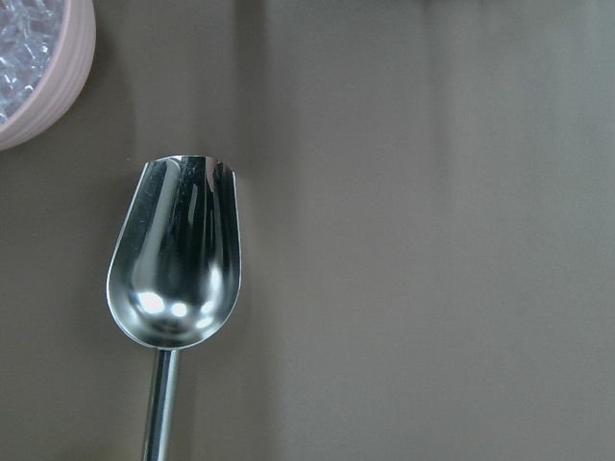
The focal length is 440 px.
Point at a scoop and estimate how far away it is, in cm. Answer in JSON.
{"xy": [178, 279], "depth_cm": 33.1}
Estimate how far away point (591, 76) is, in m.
0.349
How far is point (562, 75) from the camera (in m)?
0.349
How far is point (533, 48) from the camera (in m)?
0.350
